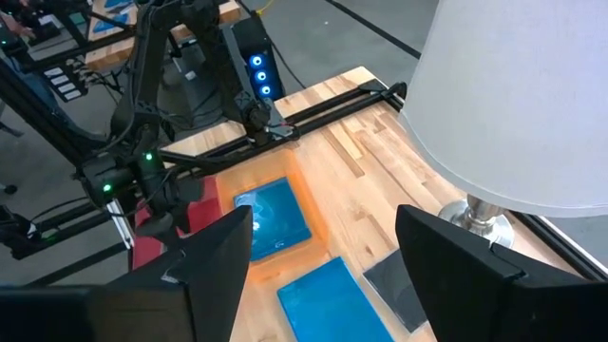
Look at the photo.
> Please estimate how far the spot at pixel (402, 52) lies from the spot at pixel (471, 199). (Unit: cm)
about 238.6 cm
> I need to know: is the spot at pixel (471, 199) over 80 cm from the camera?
no
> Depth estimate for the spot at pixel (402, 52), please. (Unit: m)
about 2.563 m
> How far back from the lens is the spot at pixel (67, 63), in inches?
about 59.1 in
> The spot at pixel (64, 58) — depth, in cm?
about 148.6 cm
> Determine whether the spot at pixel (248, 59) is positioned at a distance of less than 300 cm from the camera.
yes
